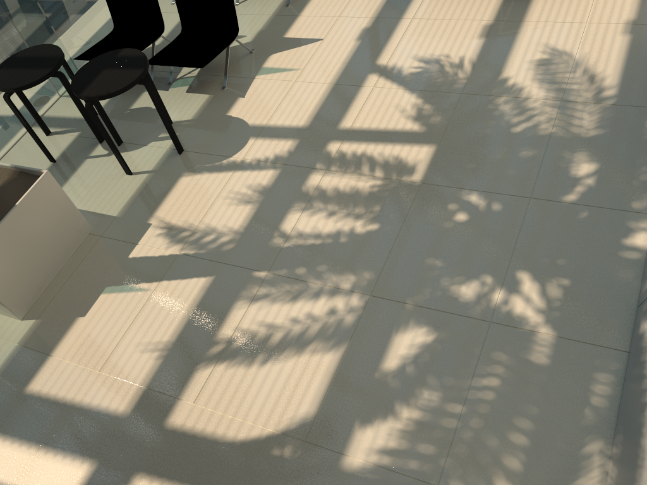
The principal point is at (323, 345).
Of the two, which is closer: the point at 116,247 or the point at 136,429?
the point at 136,429

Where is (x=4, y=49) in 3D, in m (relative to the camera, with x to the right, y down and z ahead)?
(-3.14, -2.91, 5.42)

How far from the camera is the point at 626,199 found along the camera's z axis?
3.82m

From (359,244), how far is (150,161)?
236cm

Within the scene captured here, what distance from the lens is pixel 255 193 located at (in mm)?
4607

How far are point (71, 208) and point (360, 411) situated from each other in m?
2.98

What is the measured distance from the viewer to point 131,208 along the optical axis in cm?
482

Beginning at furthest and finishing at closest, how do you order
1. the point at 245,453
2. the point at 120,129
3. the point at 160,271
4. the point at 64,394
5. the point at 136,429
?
the point at 120,129, the point at 160,271, the point at 64,394, the point at 136,429, the point at 245,453

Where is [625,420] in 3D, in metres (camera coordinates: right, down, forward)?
(1.59, 0.40, 2.91)

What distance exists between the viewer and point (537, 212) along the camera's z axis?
392 centimetres

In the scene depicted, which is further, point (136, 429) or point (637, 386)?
point (136, 429)

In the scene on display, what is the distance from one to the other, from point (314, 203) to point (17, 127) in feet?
11.7

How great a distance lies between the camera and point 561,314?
11.3ft

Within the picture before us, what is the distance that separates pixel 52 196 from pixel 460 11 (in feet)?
14.0

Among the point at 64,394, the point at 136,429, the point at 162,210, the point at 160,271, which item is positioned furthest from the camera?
the point at 162,210

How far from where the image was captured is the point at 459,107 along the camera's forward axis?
15.4 ft

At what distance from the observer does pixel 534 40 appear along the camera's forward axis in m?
4.99

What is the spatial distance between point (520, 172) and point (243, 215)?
218 centimetres

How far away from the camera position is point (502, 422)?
3145mm

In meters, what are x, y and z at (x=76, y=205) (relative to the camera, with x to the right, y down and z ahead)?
(-2.24, -1.26, 4.99)

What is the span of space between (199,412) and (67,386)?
1064 millimetres

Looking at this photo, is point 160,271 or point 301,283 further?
point 160,271

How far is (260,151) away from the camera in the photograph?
490 centimetres
